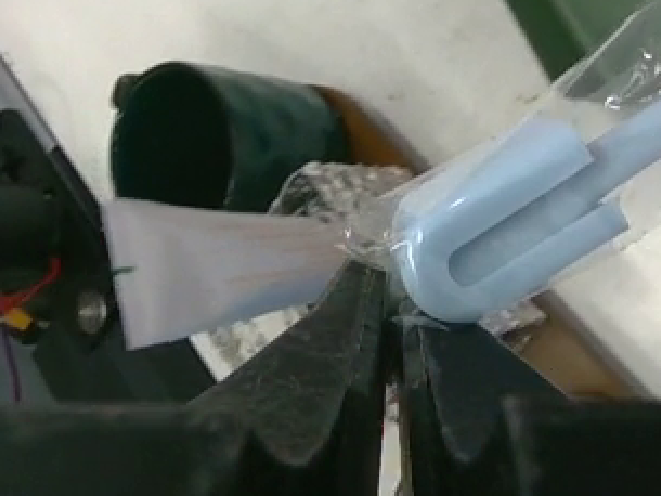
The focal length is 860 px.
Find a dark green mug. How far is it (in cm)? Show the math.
Position in the image: (206, 139)
Opposite edges: (113, 125), (348, 155)
Apparent size = sqrt((348 - 113)^2 + (155 - 125)^2) = 237 px
Physical size ≈ 11.6 cm
Depth = focal length * physical size / apparent size = 860 * 11.6 / 237 = 42.1 cm
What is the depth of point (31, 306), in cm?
62.2
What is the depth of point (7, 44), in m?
0.675
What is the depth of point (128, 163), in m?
0.423
